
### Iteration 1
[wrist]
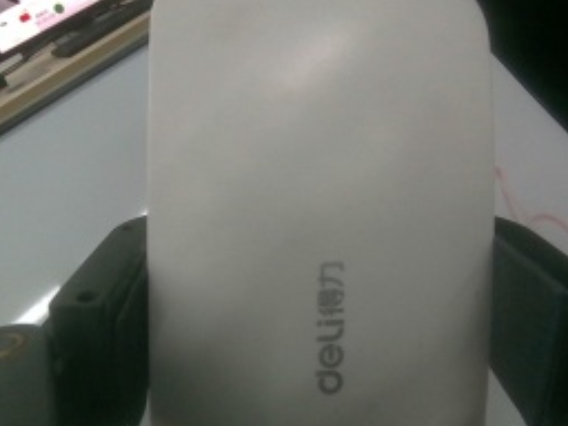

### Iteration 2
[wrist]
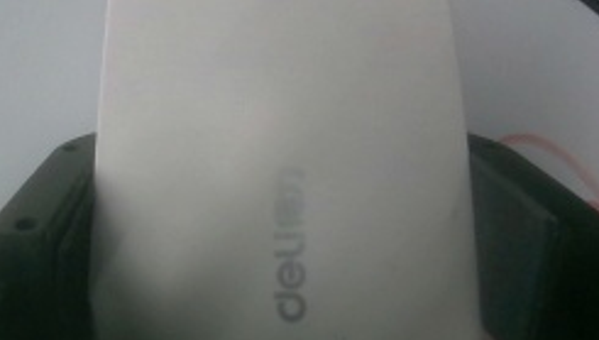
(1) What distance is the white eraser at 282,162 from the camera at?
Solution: Roughly 8.2 centimetres from the viewpoint.
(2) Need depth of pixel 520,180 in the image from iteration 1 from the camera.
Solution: It's roughly 18.8 centimetres from the lens.
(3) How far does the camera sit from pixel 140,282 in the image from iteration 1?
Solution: About 7.8 centimetres from the camera.
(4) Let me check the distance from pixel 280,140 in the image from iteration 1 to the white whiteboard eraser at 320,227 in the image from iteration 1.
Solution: That's roughly 1.6 centimetres.
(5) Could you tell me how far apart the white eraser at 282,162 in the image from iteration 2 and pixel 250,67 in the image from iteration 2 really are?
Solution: Around 1.6 centimetres, point to point.
